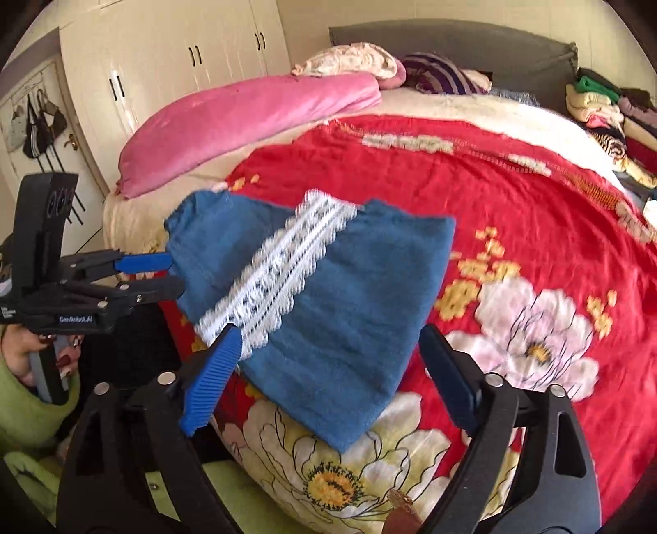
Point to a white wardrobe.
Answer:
(173, 62)

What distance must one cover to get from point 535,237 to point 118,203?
1.044 m

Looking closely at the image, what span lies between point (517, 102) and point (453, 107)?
76.6cm

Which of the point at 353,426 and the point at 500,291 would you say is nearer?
the point at 353,426

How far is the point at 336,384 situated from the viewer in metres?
0.163

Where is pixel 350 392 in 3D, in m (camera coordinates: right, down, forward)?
(0.016, 0.089, 0.157)

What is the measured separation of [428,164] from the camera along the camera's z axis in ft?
1.241

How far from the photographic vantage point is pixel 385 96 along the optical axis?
3.527 feet

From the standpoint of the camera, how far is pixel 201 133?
2.066 ft

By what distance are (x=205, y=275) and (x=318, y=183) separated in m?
0.217

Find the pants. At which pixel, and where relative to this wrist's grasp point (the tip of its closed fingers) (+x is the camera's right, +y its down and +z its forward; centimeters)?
[349, 312], offset (1.6, 0.3, 6.6)

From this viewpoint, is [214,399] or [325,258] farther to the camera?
[325,258]

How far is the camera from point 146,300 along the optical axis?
0.147 metres

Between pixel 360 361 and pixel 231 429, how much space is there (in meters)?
0.132

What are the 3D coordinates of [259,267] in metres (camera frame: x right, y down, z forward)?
(-0.065, 0.005, 0.235)

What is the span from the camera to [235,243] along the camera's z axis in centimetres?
29.0

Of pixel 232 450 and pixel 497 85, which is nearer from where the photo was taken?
pixel 232 450

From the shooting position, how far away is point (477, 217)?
0.273 metres

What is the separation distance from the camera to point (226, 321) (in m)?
0.206
